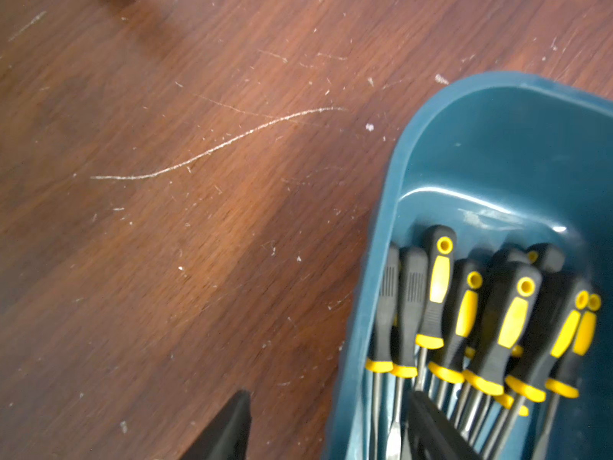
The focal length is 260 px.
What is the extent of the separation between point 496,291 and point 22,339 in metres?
0.231

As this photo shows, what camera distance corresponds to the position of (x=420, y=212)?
0.488ft

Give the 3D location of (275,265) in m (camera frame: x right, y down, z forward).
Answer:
(-0.016, 0.019, 0.142)

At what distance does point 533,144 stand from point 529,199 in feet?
0.143

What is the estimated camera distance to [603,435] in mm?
115

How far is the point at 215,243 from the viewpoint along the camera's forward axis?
14.2 centimetres

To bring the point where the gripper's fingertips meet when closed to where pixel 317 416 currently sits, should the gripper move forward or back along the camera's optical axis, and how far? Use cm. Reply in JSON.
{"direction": "forward", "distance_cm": 3.7}

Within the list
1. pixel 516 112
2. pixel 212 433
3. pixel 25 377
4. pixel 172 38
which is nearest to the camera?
pixel 212 433

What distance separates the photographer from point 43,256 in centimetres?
13.6

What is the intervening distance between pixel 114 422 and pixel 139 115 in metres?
0.146

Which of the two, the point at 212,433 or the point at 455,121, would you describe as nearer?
the point at 212,433

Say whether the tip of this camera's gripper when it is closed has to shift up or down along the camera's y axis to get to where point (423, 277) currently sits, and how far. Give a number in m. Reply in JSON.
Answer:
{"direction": "up", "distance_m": 0.035}

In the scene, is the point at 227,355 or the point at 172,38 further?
the point at 172,38

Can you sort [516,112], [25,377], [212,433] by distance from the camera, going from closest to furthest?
[212,433], [516,112], [25,377]

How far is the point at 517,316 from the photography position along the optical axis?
114mm

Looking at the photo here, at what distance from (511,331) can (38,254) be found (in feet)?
0.765

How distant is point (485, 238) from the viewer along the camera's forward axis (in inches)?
5.82

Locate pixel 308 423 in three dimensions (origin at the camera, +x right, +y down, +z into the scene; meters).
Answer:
(0.002, 0.094, 0.128)

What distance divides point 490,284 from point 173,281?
0.167m

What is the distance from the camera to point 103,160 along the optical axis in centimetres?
14.7

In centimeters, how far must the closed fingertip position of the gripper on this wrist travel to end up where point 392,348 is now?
4.9

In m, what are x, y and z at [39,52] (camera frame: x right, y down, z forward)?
(-0.140, -0.087, 0.154)

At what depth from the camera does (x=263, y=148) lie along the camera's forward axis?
0.504 ft

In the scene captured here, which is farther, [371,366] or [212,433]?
[371,366]

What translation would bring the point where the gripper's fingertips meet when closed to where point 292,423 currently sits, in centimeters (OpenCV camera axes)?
(-1.4, 3.6, 3.6)

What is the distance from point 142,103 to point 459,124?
0.535 feet

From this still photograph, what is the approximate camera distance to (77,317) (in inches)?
5.19
